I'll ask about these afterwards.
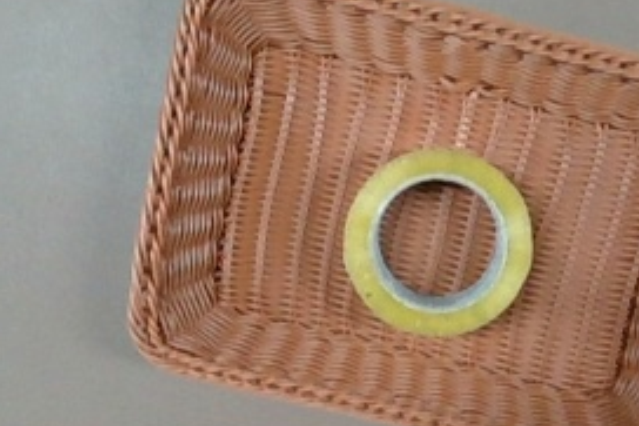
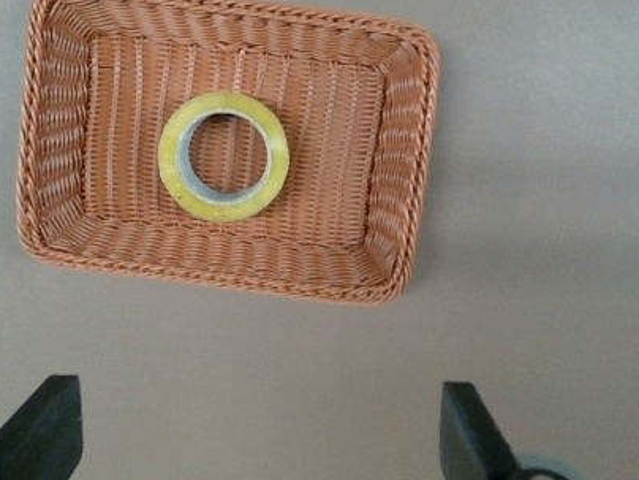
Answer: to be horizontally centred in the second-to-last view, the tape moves left.
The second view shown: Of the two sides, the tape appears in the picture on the left.
